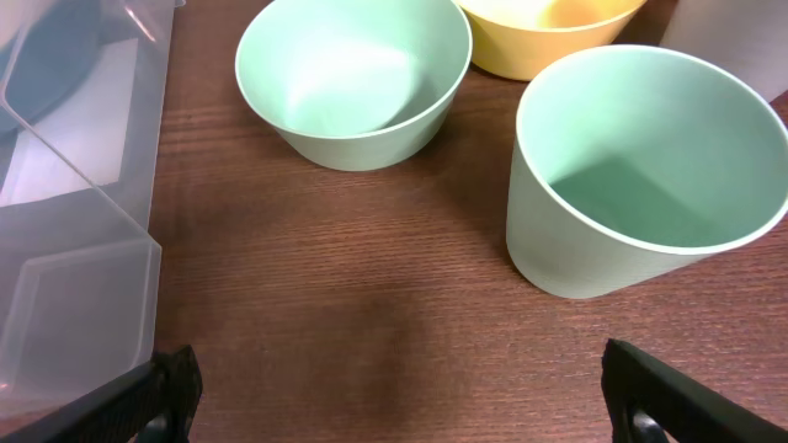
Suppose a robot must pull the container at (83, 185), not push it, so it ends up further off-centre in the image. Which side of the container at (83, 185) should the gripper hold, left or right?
Left.
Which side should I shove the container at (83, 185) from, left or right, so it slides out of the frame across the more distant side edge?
Left.
